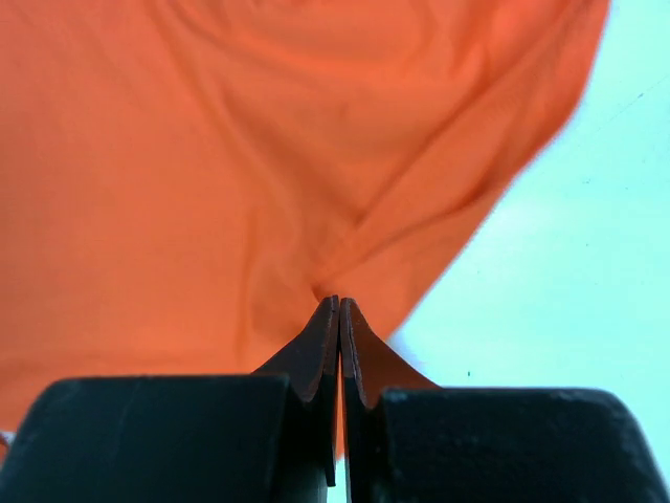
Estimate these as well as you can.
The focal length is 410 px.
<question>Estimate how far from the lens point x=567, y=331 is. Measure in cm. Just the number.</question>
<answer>27.0</answer>
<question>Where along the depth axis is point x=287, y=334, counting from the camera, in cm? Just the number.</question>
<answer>28.5</answer>
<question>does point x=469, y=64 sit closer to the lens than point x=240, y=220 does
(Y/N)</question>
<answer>Y</answer>
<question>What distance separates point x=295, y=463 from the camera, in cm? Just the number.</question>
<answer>4.9</answer>
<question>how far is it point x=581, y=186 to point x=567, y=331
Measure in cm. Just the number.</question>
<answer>9.7</answer>
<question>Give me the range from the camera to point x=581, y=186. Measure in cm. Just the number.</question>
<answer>23.7</answer>
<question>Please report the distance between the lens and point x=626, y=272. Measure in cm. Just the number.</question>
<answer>25.3</answer>
